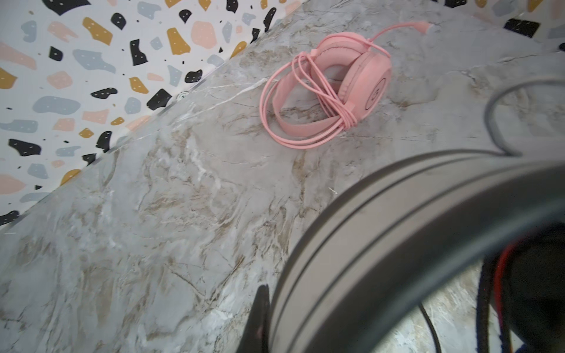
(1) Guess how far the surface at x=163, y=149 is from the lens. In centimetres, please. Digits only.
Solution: 42.7
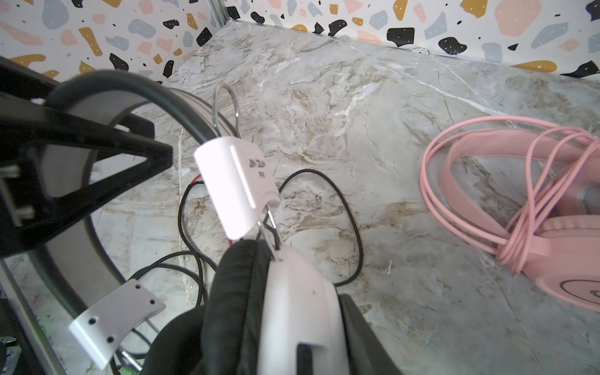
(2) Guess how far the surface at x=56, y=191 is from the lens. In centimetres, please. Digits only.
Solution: 12.1
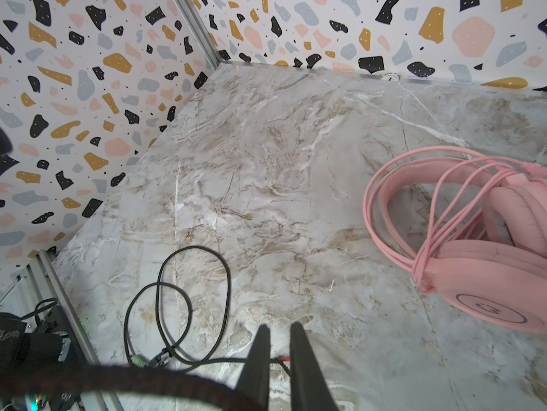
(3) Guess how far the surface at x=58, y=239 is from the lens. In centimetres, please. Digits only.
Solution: 65.0
